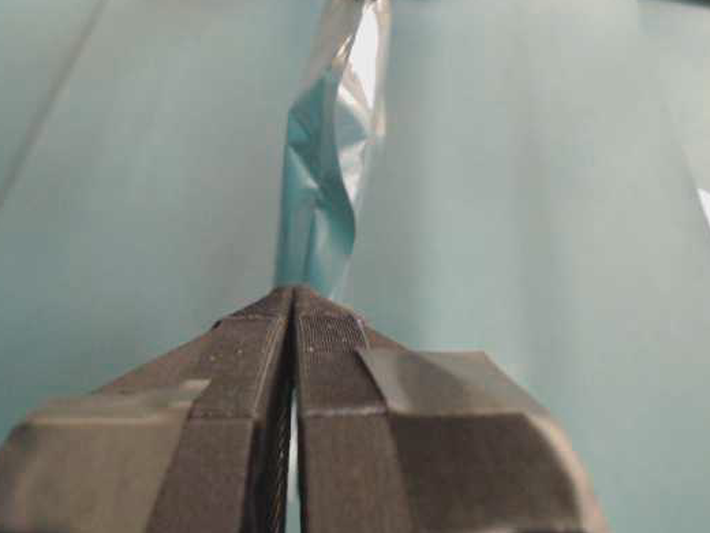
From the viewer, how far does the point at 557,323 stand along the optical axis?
36.6cm

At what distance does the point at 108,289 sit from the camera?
335 millimetres

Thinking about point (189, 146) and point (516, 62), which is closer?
point (189, 146)

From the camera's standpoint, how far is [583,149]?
0.468 metres

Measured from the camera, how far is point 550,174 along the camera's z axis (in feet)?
1.463

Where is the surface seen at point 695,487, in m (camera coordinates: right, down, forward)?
(0.123, 0.079, 0.317)

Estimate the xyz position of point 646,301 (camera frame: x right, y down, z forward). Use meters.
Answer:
(0.128, 0.015, 0.387)

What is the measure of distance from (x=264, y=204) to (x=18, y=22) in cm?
19.5

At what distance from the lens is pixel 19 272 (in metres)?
0.333

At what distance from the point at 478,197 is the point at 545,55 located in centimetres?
16.2

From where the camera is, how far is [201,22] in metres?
0.500

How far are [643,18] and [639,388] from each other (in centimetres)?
35.0

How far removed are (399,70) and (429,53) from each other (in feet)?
0.098

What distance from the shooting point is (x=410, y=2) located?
56.2cm

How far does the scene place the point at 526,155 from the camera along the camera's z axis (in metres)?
0.455

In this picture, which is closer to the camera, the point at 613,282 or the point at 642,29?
the point at 613,282

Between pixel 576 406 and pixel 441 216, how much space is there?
0.113 m

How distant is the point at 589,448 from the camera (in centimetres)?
32.0

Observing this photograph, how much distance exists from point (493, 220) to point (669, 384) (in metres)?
0.108

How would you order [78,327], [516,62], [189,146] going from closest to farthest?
1. [78,327]
2. [189,146]
3. [516,62]

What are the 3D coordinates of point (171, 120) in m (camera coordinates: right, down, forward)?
(-0.090, -0.072, 0.424)

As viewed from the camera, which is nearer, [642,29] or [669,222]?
[669,222]

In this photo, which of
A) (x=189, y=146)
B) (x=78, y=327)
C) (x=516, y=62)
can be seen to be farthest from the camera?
(x=516, y=62)
